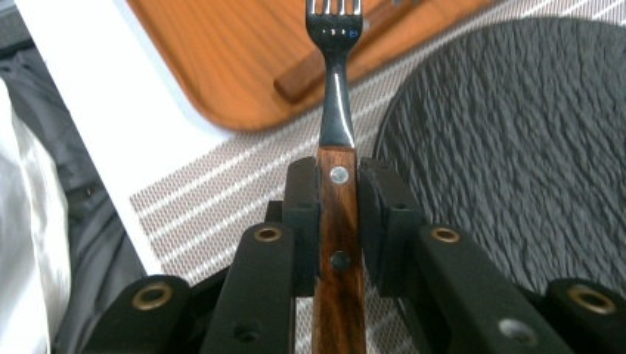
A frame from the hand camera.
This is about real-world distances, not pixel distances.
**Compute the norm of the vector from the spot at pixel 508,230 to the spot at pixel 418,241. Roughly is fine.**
About 99 mm.

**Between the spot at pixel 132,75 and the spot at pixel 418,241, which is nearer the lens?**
The spot at pixel 418,241.

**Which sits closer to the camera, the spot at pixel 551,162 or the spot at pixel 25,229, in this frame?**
The spot at pixel 551,162.

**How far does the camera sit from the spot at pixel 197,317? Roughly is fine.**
About 63 mm.

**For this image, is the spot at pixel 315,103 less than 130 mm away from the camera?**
No.

